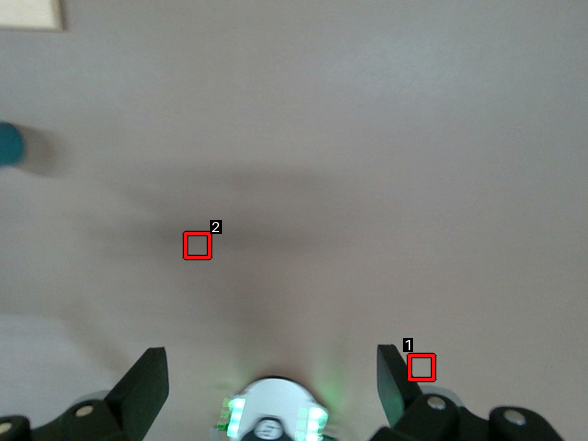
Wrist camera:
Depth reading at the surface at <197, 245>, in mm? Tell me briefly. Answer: Looks like 632 millimetres.
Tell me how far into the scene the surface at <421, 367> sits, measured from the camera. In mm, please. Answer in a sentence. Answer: Its depth is about 652 millimetres.
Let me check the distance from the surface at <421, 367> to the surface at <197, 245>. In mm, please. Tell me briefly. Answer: About 467 millimetres apart.
